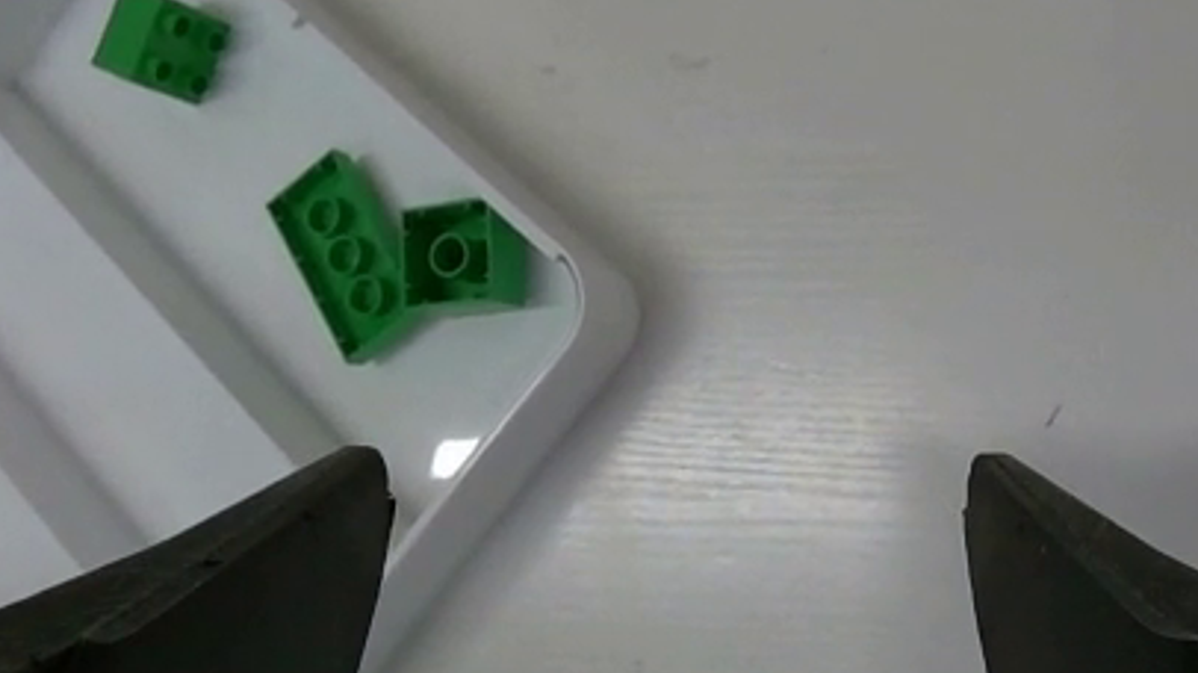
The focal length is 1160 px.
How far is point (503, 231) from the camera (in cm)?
34.6
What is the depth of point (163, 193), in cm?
40.9
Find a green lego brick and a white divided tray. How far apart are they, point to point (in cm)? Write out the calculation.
Green lego brick: pixel (163, 45), depth ≈ 38.5 cm
White divided tray: pixel (36, 340), depth ≈ 42.3 cm
Offset in the image plane ≈ 11.9 cm
Depth offset = 42.3 − 38.5 = 3.8 cm
Total distance = √(offset in the image plane² + depth offset²) = √(11.9² + 3.8²) = 12.5 cm
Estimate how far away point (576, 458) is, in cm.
35.3
